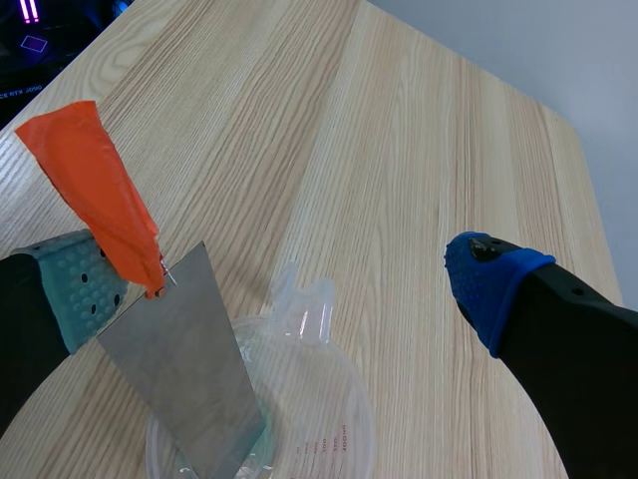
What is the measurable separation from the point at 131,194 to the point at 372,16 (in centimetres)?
52.7

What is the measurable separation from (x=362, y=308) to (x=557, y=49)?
0.539m

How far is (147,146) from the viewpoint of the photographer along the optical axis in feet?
0.967

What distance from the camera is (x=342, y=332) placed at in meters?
0.286

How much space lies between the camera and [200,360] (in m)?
0.149

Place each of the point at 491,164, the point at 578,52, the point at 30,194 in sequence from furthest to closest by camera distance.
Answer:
1. the point at 578,52
2. the point at 491,164
3. the point at 30,194

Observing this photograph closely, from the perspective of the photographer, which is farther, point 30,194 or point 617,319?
point 30,194

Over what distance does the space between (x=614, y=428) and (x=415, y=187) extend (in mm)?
342

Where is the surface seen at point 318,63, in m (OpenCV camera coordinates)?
(-0.007, -0.191, 0.427)

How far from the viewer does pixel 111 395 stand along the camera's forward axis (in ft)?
0.694

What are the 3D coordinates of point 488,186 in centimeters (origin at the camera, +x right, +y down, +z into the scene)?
(18.8, -5.8, 44.5)

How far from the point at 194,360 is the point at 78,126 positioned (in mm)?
94

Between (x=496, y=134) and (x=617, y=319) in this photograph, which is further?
(x=496, y=134)

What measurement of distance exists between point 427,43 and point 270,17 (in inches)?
9.38

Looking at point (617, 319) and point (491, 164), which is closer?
point (617, 319)

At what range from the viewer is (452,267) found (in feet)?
0.347

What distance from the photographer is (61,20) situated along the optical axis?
877mm

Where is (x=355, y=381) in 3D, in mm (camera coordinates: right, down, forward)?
(21, 101, 272)

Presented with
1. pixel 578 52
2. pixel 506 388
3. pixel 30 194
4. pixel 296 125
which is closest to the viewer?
pixel 30 194

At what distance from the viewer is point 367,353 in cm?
28.6

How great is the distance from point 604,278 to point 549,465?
250mm

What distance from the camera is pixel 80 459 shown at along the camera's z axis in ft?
0.637

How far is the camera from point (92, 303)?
9.3 centimetres
